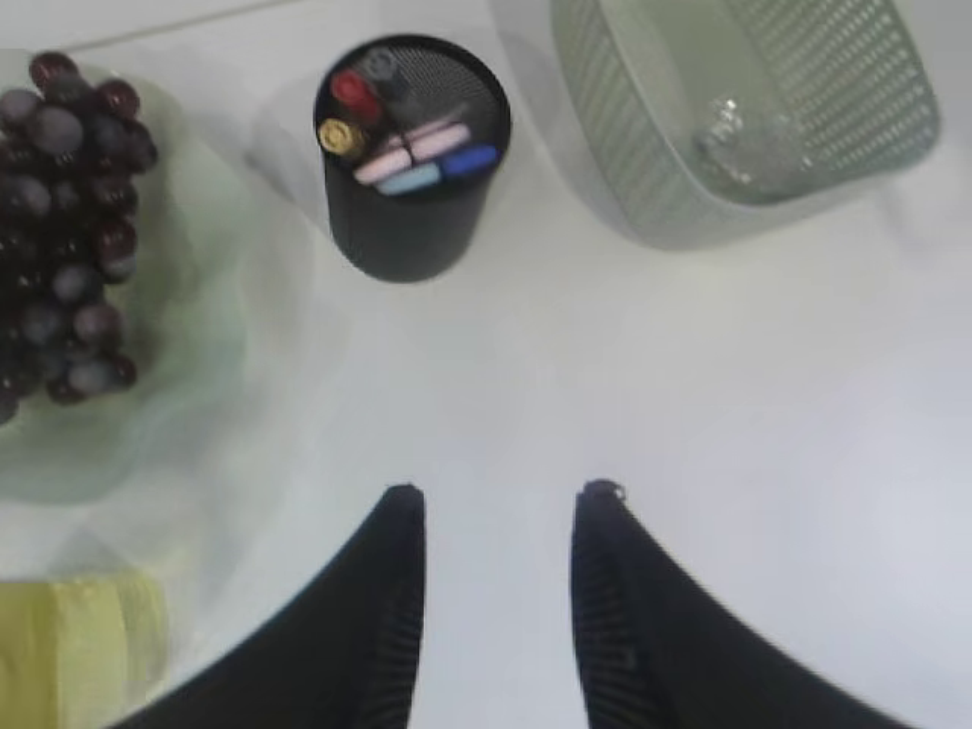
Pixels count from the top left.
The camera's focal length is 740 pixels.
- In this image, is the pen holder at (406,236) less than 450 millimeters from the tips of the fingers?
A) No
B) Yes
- B)
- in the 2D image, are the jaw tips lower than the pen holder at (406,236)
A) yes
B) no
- A)
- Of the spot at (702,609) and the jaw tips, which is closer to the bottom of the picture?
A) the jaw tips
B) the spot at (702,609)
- B)
